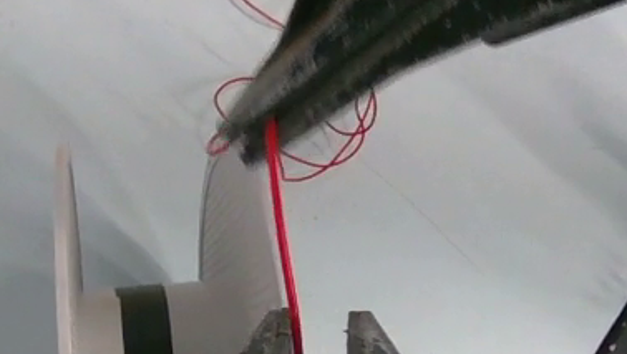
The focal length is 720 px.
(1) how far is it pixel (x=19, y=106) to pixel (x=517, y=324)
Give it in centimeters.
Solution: Estimated: 33.5 centimeters.
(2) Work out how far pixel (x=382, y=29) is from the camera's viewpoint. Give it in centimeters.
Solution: Its depth is about 15.2 centimeters.
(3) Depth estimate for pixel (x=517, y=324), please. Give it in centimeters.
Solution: 44.8 centimeters.
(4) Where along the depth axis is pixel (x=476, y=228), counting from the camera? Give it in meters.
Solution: Looks like 0.470 meters.
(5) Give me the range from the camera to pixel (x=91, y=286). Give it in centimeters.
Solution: I'd estimate 39.4 centimeters.
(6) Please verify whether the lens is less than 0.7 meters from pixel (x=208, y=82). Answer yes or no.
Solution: yes
